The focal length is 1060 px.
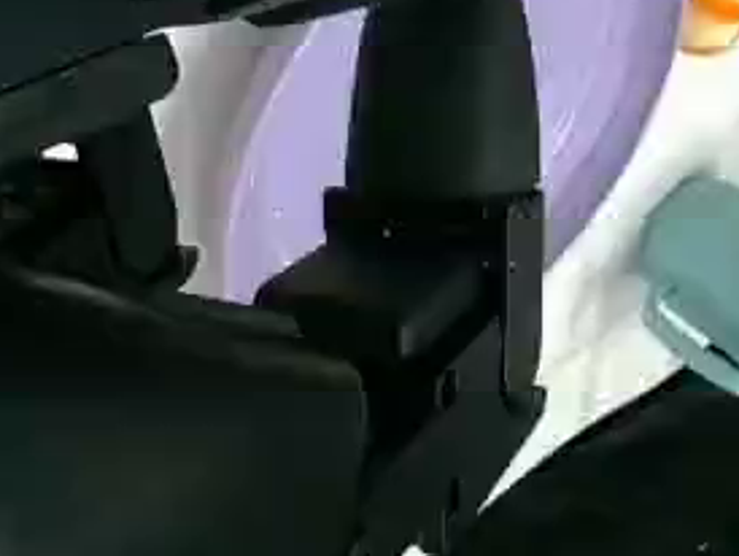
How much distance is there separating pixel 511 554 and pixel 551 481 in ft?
0.266

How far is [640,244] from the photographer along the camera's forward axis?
20.47 inches

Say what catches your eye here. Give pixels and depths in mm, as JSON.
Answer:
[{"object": "plate", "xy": [610, 25], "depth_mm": 367}]

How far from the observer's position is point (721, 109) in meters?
0.498

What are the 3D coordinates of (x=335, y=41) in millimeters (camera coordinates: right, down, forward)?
(-9, -67, 293)

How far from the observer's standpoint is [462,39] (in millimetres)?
114

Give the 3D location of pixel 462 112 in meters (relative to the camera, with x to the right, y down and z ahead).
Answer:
(0.010, -0.018, 0.116)

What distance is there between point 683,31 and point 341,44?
164mm

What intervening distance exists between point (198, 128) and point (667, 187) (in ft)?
0.953

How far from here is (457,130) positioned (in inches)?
4.57

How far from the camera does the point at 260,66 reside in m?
0.272

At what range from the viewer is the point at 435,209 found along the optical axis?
118 millimetres

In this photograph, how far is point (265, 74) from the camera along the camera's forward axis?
0.871ft

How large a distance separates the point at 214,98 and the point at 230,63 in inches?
0.43

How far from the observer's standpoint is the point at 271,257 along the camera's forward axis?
0.326 metres
